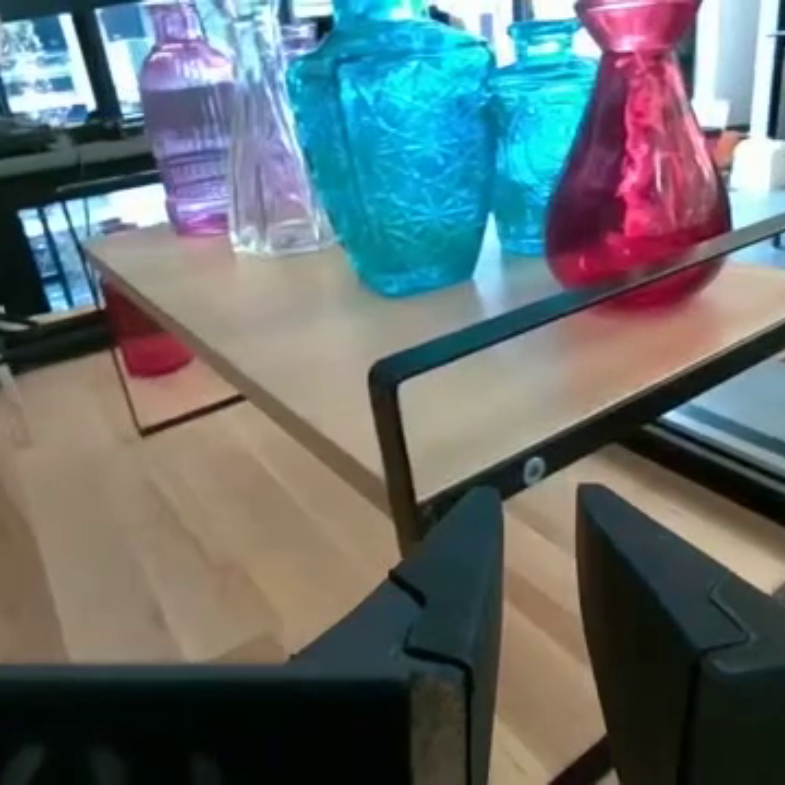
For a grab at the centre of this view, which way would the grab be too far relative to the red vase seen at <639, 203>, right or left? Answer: Left
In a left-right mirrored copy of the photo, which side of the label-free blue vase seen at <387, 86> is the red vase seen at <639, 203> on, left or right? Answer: Left
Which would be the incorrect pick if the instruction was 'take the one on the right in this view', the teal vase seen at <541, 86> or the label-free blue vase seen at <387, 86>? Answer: The label-free blue vase
